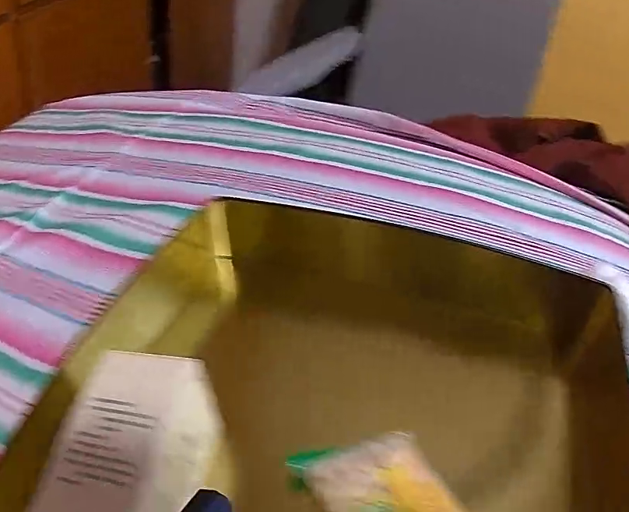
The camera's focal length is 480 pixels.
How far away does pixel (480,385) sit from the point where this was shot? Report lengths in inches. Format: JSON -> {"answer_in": 10.3}
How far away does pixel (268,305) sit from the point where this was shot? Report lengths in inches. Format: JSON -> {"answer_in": 12.4}
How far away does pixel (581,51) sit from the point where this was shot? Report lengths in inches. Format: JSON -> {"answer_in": 31.2}
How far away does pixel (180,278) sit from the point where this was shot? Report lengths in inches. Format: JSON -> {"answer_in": 12.2}
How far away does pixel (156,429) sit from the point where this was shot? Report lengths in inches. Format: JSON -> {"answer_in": 7.1}
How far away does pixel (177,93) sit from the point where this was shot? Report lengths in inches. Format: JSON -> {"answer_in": 25.4}
